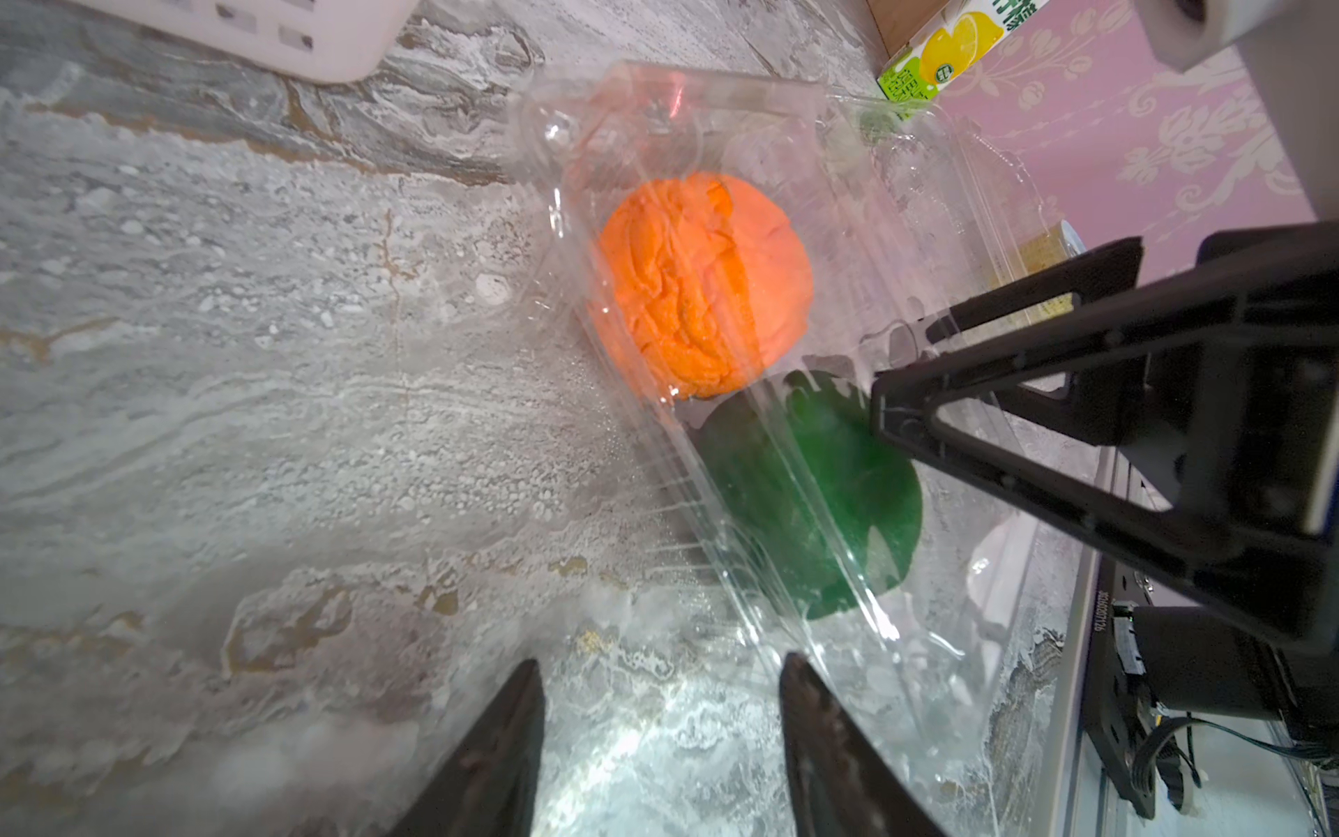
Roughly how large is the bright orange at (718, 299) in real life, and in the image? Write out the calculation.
Actual span ~ 5.8 cm
Endpoints: (675, 180), (749, 383)
Span in the image = sqrt((749 - 675)**2 + (383 - 180)**2) = 216 px
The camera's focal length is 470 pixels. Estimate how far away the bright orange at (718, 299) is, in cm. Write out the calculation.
Depth = focal length * actual span / span in the image = 470 * 5.8 / 216 = 12.6 cm
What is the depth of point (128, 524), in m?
0.089
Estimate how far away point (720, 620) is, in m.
0.160
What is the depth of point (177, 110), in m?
0.113
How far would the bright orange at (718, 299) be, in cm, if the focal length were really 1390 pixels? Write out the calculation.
Depth = focal length * actual span / span in the image = 1390 * 5.8 / 216 = 37.3 cm
